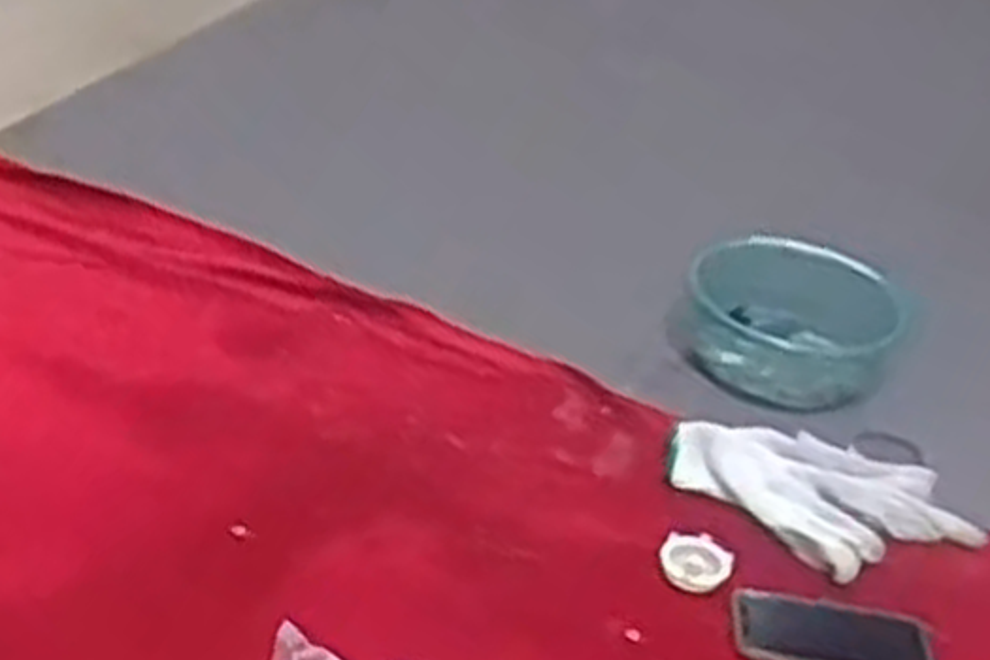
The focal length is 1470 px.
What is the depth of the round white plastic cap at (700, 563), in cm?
120.1
